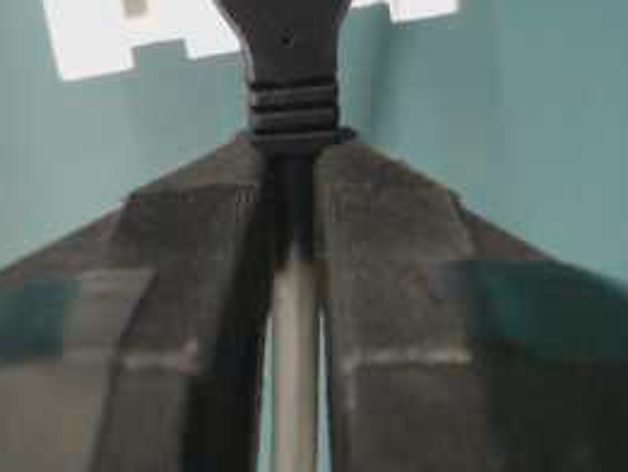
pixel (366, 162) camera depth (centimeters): 14.0
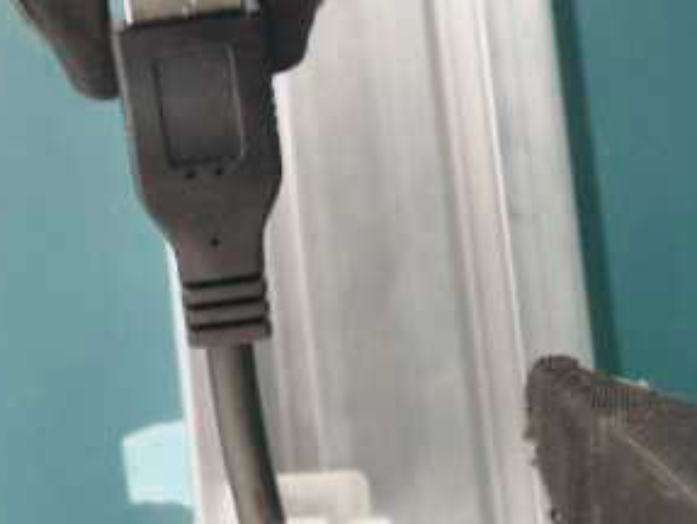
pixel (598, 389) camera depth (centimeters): 13.9
